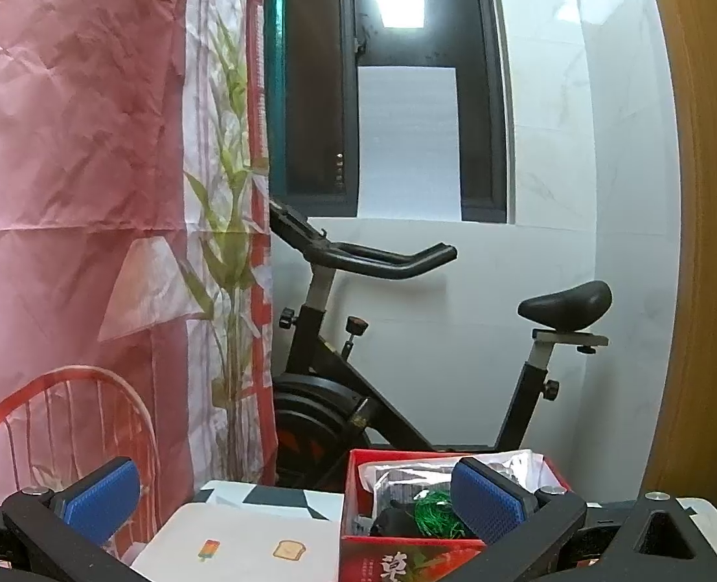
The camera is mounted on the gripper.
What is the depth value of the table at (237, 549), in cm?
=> 59.1 cm
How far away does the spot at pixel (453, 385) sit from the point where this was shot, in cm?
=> 141.7 cm
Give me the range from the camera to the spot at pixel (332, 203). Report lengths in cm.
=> 155.1 cm
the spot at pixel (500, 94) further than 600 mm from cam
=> yes
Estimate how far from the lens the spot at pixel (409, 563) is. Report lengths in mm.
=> 455 mm
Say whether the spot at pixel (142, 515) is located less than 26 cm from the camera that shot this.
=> no
